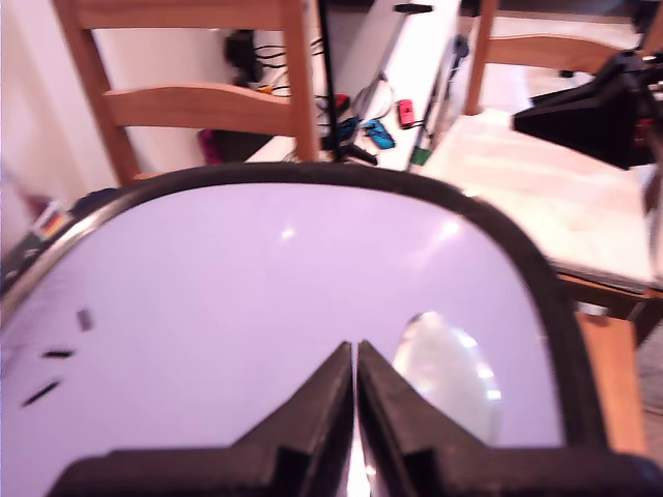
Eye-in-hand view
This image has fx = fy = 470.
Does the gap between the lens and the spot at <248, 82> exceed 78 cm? Yes.
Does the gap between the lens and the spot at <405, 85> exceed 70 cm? Yes.
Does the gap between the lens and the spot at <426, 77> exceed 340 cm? No.
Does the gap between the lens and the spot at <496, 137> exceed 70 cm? Yes.
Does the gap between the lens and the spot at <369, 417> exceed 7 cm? Yes.
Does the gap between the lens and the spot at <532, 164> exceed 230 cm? No.
